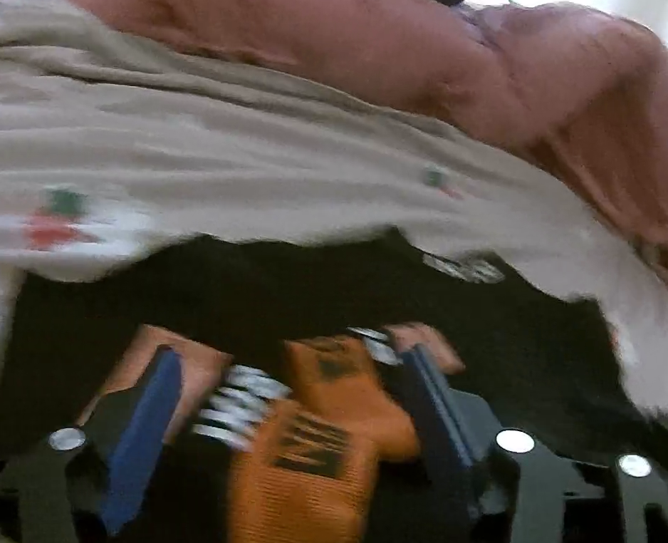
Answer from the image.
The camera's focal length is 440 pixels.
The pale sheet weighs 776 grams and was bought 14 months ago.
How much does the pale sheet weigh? 776 grams
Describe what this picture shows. A gripper reaches over black cloth and orange knitted fabric items on a pale printed sheet, with pinkish bedding bunched up behind.
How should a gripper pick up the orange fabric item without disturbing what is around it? Pinch a loose fold of it gently and lift straight up so the cloth beneath is not dragged along.
More than 0.1 m between the camera and the garment seen at (x=218, y=293)? Yes
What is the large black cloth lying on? It is lying on a pale sheet with small red and green prints.
camera distance: the spot at pixel (x=152, y=27) less than the spot at pixel (x=612, y=383)? No
What's the z-distance of the pink quilt seen at (x=432, y=28) from the camera? 0.563 m
